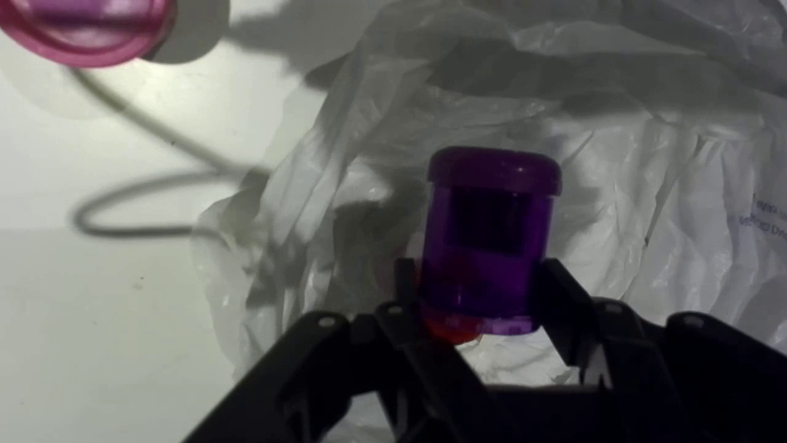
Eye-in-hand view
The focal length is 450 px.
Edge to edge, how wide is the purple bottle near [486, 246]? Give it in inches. 1.6 inches
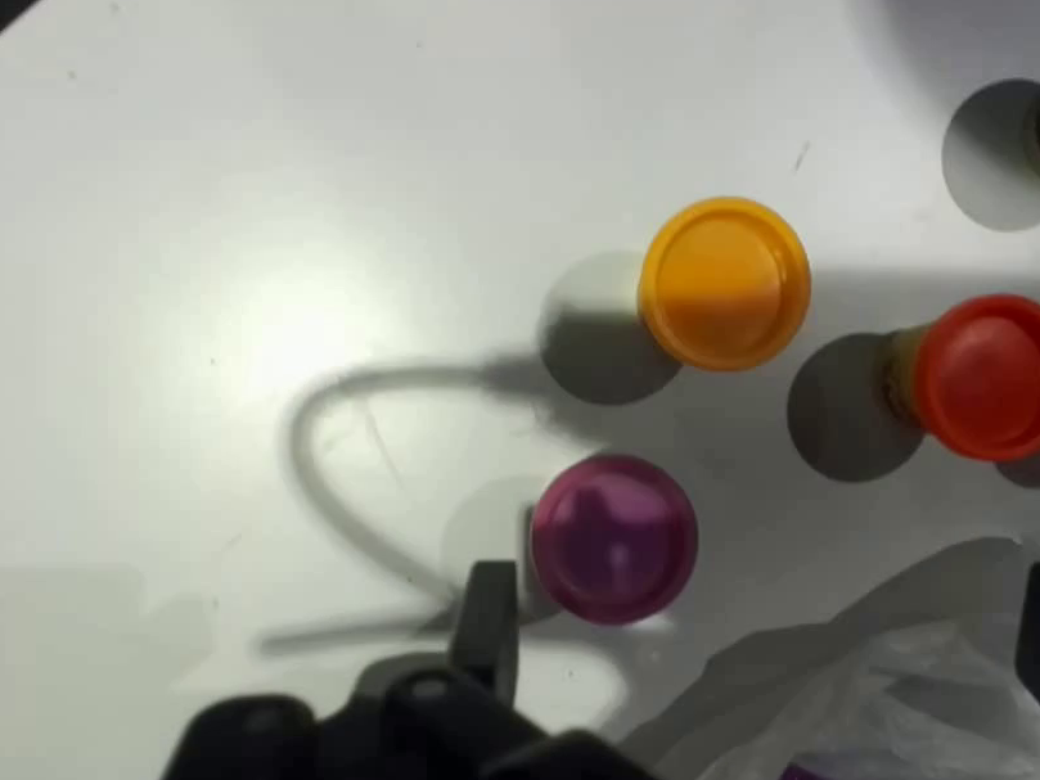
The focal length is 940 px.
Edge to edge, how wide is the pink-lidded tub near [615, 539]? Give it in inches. 2.1 inches
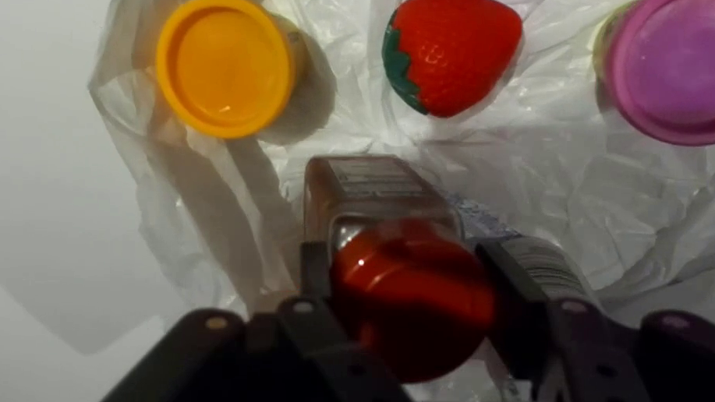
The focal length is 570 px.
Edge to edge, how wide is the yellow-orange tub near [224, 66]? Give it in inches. 2.0 inches
